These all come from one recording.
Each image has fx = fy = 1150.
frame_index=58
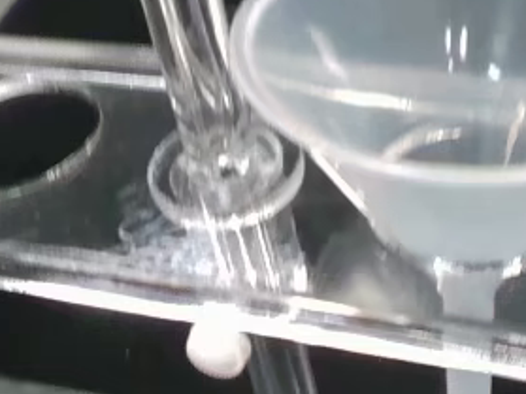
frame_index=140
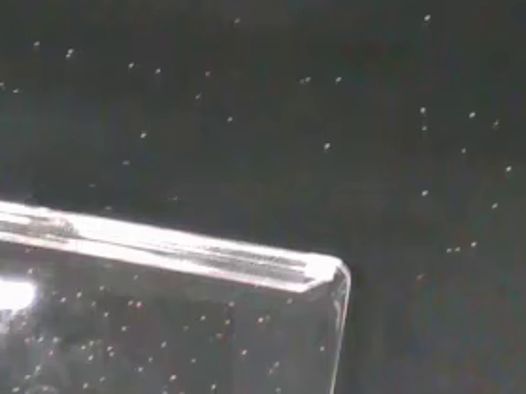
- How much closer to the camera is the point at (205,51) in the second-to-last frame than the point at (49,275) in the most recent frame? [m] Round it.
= 0.05
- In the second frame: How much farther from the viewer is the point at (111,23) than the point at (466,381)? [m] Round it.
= 0.07
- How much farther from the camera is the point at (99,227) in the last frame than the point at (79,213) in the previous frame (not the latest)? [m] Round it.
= 0.04
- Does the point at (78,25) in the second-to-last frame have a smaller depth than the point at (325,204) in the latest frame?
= no
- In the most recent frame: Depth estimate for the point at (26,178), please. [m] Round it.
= 0.31
